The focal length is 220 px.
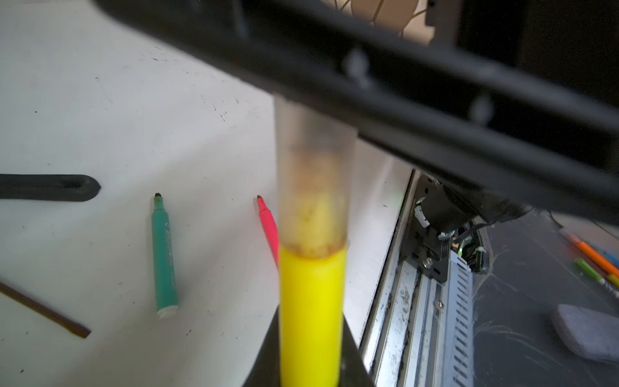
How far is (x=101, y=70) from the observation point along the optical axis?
0.321 meters

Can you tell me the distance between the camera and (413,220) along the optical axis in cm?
34.1

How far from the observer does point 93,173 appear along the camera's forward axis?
0.236m

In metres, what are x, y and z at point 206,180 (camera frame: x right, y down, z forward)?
(-0.131, -0.015, 0.274)

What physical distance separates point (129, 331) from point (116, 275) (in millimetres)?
49

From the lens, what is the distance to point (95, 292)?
0.183 m

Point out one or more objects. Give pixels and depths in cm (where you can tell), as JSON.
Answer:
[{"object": "pale translucent pen cap", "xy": [314, 174]}, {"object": "bright yellow pen", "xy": [311, 311], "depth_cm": 4.3}, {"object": "neon pink pen", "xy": [269, 227], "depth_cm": 25.6}]

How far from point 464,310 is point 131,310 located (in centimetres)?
37.6

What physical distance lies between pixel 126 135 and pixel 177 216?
0.429ft

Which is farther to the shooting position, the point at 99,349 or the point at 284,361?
the point at 99,349

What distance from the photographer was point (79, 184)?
0.214 m

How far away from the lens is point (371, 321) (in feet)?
0.805

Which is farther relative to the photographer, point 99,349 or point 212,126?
point 212,126

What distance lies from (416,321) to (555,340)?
0.233m

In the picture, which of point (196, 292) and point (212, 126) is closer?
point (196, 292)

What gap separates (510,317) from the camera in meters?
0.305

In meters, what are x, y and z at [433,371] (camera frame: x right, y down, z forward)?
(0.134, 0.179, 0.233)

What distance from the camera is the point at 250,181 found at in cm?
29.7
